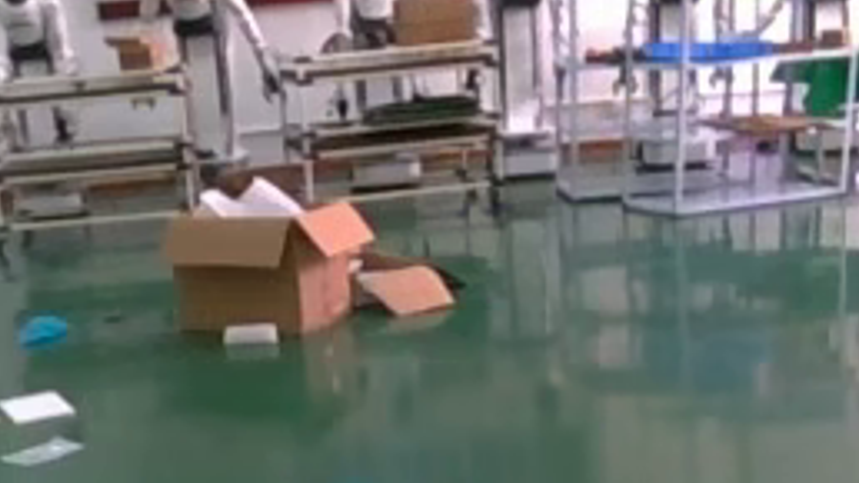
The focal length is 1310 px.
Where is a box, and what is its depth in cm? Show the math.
Location: (248, 268)
Endpoints: (179, 276), (349, 268)
Span in the image = √((349 − 179)² + (276 − 268)²) = 170 px
Actual span ≈ 60.8 cm
Distance from the camera = focal length × actual span / span in the image = 1310 × 60.8 / 170 = 468.5 cm
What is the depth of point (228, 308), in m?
4.61
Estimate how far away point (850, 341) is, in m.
4.28
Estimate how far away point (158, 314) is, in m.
5.31
